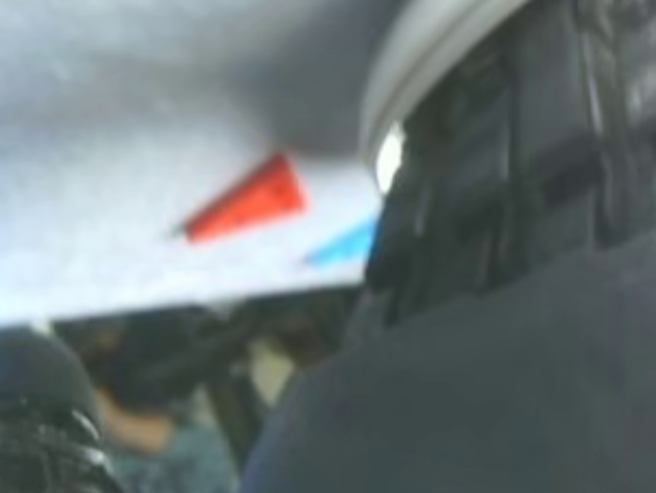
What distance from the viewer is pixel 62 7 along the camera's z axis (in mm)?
150

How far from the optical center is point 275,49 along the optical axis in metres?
0.198

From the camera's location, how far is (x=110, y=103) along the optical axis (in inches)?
7.48

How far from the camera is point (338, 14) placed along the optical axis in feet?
0.639

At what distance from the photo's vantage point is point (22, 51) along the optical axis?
6.22 inches

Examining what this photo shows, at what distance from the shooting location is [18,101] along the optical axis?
174 mm
